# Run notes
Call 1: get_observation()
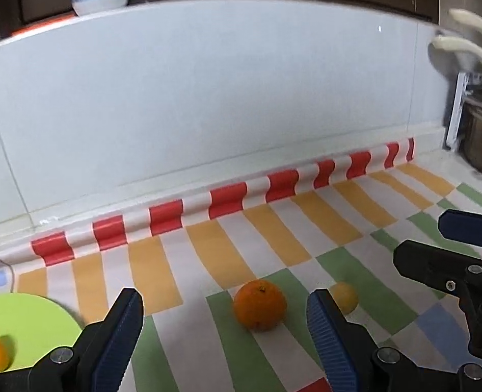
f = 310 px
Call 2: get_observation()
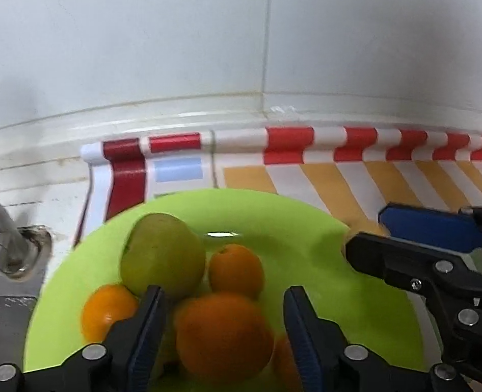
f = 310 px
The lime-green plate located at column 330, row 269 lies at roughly 0.188 meters from the camera.
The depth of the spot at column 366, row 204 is 0.253 meters.
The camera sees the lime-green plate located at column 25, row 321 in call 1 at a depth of 0.222 meters.
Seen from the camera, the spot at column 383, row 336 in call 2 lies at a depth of 0.152 meters.
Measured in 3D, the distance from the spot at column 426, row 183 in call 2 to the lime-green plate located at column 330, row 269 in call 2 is 0.175 meters.
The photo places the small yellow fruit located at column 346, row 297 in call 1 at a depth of 0.241 meters.
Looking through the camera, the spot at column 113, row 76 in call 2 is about 0.226 meters away.
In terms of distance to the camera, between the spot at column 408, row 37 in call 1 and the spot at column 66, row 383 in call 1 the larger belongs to the spot at column 408, row 37 in call 1.
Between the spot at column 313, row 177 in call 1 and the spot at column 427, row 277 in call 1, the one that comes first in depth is the spot at column 427, row 277 in call 1.
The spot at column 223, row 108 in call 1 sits 0.340 meters from the camera.
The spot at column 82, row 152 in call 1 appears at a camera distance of 0.292 meters.
